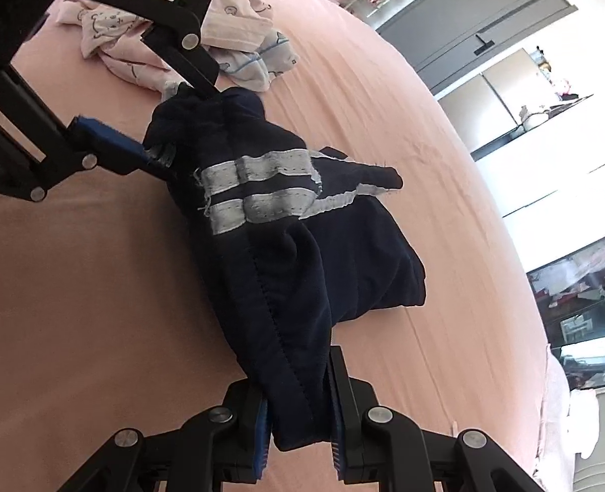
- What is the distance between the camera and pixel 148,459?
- roughly 2.3 in
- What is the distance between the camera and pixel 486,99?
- roughly 67.3 in
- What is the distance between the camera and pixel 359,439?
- roughly 2.7 in
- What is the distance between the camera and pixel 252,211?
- roughly 4.4 in
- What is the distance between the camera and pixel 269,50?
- roughly 11.0 in
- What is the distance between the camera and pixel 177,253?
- roughly 6.6 in
